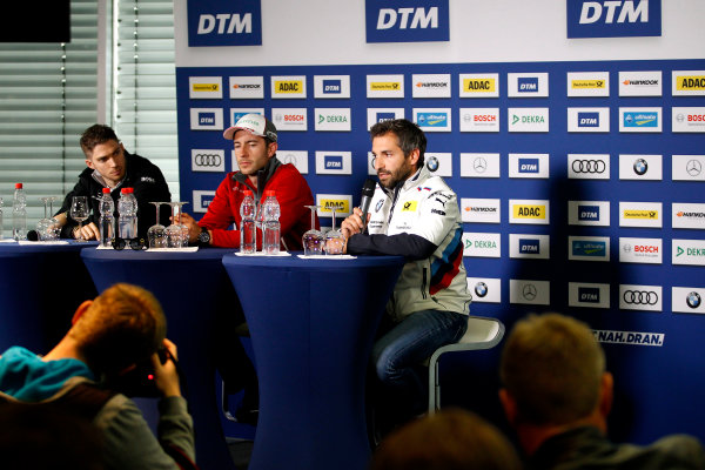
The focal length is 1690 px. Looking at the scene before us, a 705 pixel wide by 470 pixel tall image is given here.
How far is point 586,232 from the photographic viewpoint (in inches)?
369

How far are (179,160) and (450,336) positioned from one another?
3534 millimetres

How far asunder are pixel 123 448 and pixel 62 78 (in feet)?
31.7

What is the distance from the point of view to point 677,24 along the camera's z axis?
9.12m

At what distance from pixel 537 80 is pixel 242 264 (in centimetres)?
325

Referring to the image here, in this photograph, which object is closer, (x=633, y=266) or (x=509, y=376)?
(x=509, y=376)

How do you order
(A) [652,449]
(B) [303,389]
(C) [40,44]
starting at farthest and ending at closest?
1. (C) [40,44]
2. (B) [303,389]
3. (A) [652,449]

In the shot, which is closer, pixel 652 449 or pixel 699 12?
pixel 652 449

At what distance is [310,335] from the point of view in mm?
6750

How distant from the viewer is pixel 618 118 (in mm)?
9289

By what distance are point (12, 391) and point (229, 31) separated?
706 centimetres

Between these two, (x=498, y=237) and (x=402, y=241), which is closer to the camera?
(x=402, y=241)

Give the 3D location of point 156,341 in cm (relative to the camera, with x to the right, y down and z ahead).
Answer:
(-46, 25, 394)

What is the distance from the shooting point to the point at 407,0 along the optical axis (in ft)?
32.8

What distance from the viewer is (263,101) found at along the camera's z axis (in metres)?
10.5

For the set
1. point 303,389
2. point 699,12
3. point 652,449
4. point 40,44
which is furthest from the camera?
point 40,44

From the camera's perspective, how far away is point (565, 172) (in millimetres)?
9422

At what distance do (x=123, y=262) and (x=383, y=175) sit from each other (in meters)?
1.60

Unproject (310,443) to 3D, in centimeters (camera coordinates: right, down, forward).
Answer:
(-17, 85, 686)

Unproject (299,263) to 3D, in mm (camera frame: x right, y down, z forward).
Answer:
(-208, 112, 6594)

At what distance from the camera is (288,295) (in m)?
6.71

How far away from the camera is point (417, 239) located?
737 cm

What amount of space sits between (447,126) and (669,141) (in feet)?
4.41
